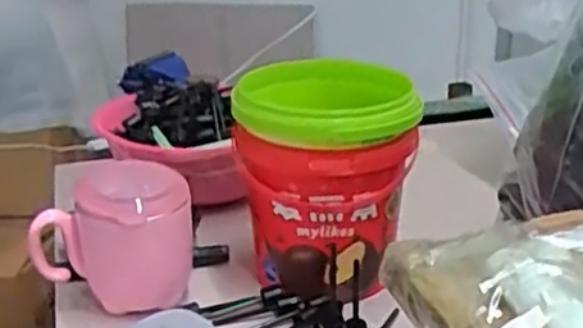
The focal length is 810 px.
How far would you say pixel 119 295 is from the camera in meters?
0.62

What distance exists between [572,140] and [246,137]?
21.9cm

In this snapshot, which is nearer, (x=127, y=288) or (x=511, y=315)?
(x=511, y=315)

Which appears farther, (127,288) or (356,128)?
(127,288)

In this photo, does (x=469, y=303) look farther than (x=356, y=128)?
No

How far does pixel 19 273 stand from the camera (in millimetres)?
1516

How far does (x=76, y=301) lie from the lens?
2.020 feet

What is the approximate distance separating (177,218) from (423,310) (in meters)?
0.25

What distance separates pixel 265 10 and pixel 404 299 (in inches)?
63.65

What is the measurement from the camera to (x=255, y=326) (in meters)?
0.57

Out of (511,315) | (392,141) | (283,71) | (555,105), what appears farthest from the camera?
(283,71)

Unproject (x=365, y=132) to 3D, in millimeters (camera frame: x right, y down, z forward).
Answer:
(50, -21, 546)

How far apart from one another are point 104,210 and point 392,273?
0.796 feet

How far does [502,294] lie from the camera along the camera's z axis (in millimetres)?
333

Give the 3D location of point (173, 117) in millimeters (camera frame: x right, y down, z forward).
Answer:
(-110, -44, 766)

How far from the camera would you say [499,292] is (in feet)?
1.10

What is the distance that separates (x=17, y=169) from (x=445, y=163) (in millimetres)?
620

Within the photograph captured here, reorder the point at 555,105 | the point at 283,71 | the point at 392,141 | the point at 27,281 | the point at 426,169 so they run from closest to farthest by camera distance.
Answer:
the point at 555,105, the point at 392,141, the point at 283,71, the point at 426,169, the point at 27,281

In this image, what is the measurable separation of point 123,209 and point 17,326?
1122mm

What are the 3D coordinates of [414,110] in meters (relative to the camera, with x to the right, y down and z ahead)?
(0.086, -0.037, 0.563)

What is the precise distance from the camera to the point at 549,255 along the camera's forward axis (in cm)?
34.9

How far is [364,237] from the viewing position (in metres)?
0.58

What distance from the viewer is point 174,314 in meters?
0.54
